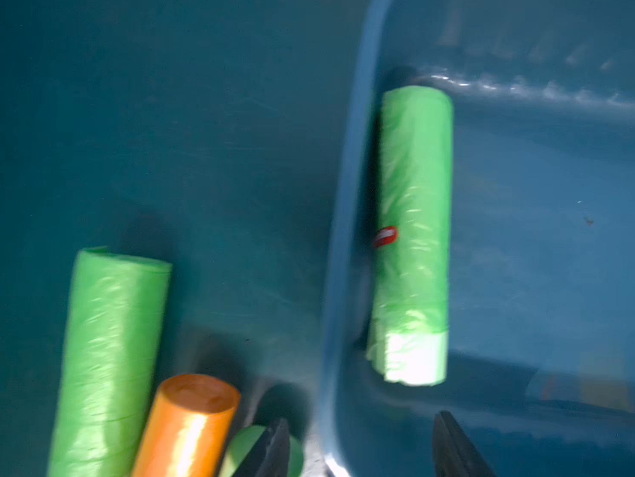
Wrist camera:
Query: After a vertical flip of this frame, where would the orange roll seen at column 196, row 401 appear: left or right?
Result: left
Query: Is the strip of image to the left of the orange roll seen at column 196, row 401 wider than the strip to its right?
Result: no
